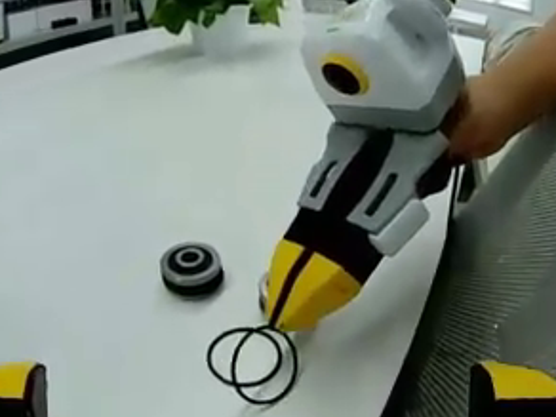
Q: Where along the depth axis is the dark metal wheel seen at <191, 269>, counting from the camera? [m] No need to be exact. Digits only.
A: 0.26
